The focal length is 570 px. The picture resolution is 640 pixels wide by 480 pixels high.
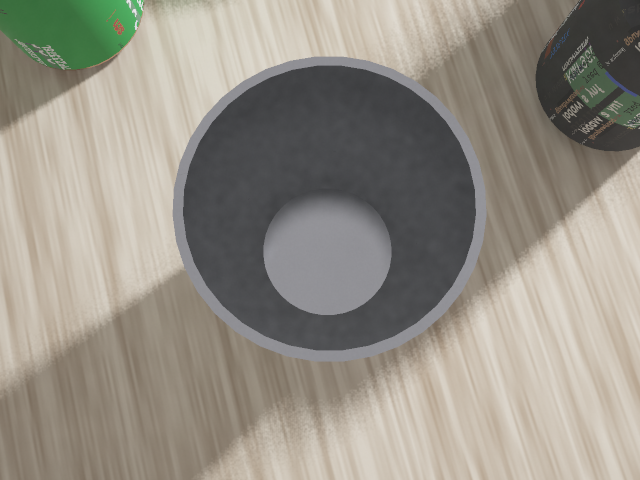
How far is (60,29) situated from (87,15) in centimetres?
1.3

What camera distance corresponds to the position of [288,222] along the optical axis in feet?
0.83

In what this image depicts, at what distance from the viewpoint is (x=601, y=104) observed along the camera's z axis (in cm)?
22.5

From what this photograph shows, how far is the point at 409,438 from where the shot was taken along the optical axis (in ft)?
0.79

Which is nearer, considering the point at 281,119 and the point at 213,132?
the point at 213,132

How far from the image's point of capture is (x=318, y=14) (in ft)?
0.91

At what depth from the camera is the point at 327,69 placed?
0.17 meters

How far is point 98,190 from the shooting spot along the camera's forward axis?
0.26 meters

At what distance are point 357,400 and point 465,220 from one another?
0.11 meters

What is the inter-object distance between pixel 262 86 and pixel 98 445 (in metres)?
0.17

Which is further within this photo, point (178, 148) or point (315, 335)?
point (178, 148)

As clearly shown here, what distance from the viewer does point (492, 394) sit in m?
0.24

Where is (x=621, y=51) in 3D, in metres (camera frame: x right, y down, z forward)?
(0.105, -0.066, 0.198)

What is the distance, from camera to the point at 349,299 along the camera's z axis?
9.78 inches

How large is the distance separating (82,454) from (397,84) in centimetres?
20.0

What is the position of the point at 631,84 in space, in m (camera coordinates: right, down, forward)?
(0.113, -0.056, 0.205)

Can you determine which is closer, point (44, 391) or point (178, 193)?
point (178, 193)
